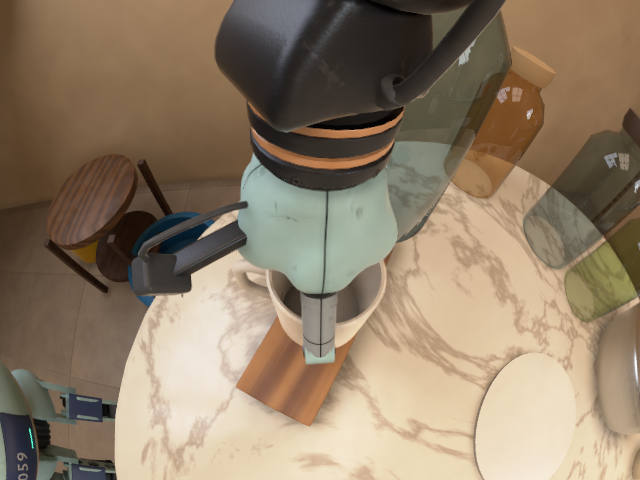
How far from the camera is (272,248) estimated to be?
0.400 feet

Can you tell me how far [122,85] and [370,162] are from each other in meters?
1.370

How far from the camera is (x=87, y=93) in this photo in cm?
85.5

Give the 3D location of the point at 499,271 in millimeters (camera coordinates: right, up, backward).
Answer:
(316, -55, -418)

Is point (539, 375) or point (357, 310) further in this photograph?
point (539, 375)

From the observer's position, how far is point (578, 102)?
1030mm

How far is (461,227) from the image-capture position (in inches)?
18.15

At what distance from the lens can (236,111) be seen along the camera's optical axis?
114.0 centimetres

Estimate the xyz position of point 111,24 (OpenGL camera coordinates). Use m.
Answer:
(-0.821, 0.849, -0.636)

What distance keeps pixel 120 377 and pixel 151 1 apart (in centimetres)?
152.9

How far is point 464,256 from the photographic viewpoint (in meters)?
0.429

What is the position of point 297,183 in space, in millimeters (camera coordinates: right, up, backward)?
(-8, 20, -96)

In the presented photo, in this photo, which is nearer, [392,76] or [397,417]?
[392,76]

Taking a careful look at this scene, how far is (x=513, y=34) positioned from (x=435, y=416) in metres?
1.445

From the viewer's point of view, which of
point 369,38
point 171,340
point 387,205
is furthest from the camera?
point 171,340

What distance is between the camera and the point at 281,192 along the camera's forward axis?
106 mm

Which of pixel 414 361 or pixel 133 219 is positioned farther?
pixel 133 219

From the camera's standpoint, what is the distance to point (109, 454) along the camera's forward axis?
69.5 centimetres

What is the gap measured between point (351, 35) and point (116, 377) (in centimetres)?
139.7

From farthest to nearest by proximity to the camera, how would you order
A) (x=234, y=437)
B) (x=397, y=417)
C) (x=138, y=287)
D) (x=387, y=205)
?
(x=397, y=417), (x=234, y=437), (x=387, y=205), (x=138, y=287)

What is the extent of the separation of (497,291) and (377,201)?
0.407 metres

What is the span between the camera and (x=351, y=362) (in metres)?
0.332

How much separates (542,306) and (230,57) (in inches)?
22.23
